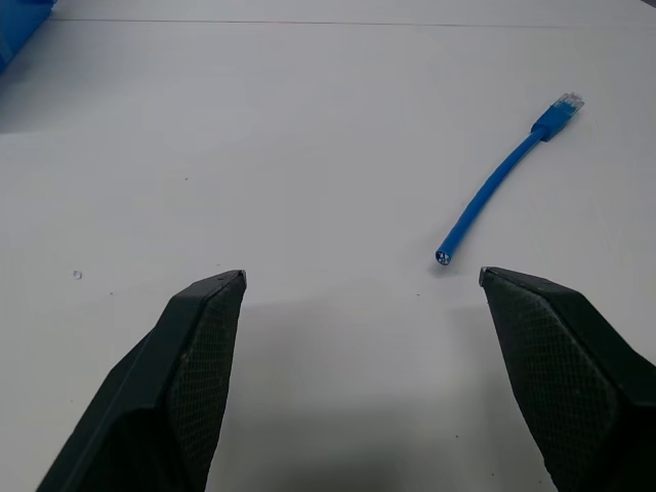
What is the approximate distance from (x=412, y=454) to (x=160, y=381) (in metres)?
0.072

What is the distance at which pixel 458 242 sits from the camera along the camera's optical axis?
14.2 cm

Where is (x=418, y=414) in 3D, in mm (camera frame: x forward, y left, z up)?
(108, -26, -45)

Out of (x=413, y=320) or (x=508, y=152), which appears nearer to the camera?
(x=413, y=320)

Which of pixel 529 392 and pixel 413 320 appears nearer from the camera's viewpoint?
pixel 529 392

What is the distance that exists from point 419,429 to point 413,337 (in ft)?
0.087

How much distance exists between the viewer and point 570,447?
0.066 meters

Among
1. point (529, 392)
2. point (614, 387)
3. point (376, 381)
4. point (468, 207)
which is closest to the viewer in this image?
point (614, 387)

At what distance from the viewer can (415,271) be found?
140 mm

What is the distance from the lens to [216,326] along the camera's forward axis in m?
0.078

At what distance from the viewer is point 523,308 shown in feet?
0.268

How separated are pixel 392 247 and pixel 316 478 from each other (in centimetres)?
8.0

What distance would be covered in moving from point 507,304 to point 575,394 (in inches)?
1.05

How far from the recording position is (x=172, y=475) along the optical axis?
6.2 cm

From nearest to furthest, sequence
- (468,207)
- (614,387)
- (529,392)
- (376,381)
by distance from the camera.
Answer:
(614,387), (529,392), (376,381), (468,207)

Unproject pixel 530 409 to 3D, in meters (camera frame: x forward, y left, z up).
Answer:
(0.079, -0.041, -0.032)

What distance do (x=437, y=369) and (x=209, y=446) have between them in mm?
68

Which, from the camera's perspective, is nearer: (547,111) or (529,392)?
(529,392)

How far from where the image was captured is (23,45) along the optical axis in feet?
0.805

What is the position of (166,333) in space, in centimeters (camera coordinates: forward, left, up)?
(6.7, 2.6, -1.5)

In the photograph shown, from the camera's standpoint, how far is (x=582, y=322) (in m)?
0.067

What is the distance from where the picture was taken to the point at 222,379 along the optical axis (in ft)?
0.266

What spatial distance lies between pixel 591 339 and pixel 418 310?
0.218 ft
